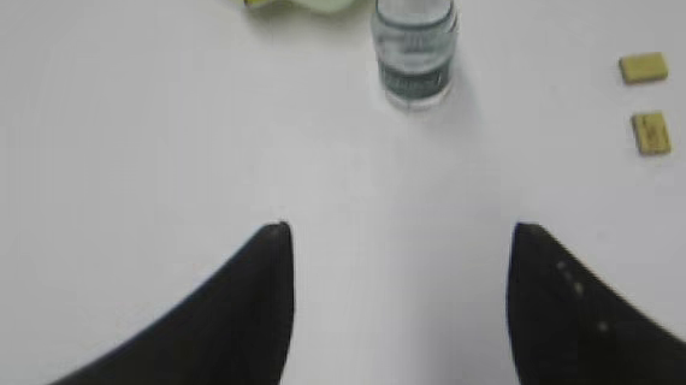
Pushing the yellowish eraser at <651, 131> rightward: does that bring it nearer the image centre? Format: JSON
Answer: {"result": "no"}
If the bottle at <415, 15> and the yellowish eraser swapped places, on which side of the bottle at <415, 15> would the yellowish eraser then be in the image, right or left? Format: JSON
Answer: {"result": "left"}
